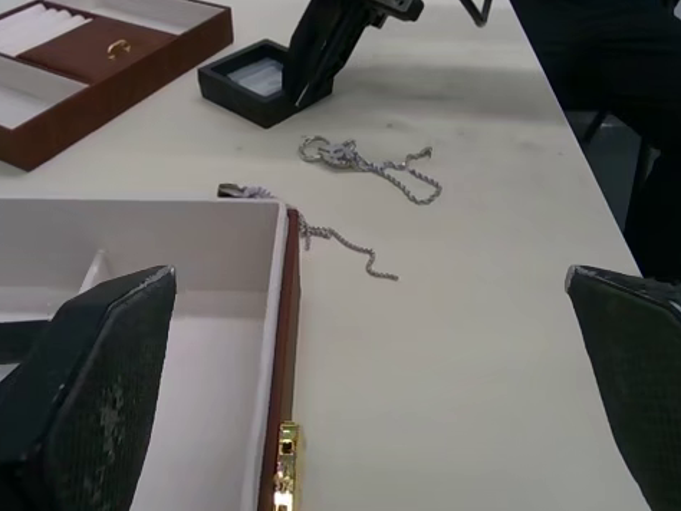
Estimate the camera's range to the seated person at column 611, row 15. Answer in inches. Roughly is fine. Somewhere near 35in.
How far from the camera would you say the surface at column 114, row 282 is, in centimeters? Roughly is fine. 9cm, roughly.
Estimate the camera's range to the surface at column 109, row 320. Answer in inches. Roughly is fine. Roughly 3in from the viewpoint.
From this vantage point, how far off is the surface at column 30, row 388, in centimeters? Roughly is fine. I'd say 6cm.
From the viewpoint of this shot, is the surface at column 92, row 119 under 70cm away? Yes
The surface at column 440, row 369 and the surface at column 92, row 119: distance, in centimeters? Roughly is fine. 27cm or so.
